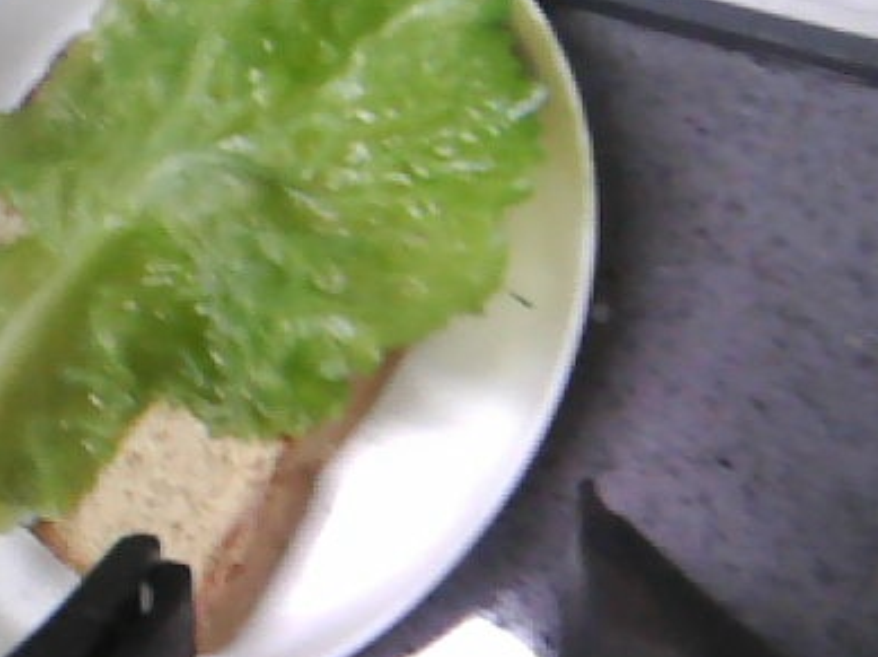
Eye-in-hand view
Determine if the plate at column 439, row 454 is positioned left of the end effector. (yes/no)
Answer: No
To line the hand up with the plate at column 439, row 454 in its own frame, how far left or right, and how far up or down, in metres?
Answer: Right: 0.013 metres, then down: 0.031 metres
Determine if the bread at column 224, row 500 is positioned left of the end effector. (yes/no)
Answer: Yes
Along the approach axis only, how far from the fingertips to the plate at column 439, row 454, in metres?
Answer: 0.091 metres
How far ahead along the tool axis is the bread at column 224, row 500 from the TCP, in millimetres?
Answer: 85 millimetres
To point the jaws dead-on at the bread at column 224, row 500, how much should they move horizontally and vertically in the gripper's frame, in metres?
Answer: Left: 0.027 metres, then down: 0.037 metres
